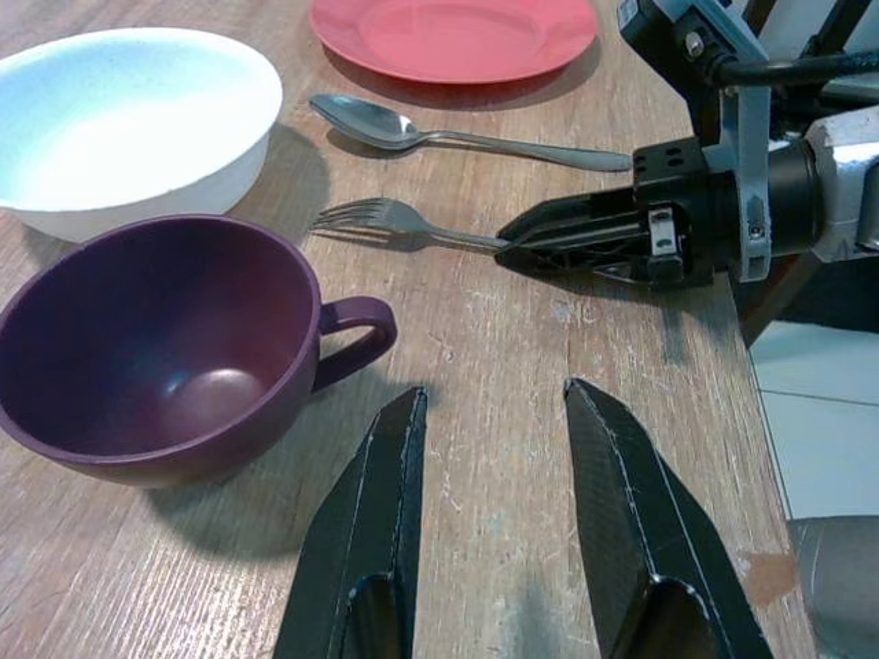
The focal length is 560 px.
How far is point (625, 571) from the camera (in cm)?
7.1
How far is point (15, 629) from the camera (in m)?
0.174
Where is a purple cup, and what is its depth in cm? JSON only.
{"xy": [150, 343], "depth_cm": 21.3}
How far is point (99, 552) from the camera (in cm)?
18.9
